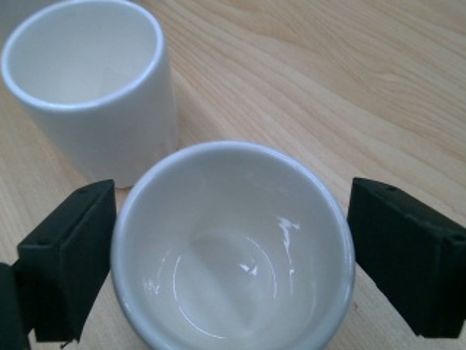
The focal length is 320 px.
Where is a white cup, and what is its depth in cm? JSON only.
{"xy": [86, 69], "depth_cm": 15.2}
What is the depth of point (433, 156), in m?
0.171
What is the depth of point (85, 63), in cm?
15.0
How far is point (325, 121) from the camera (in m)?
0.184
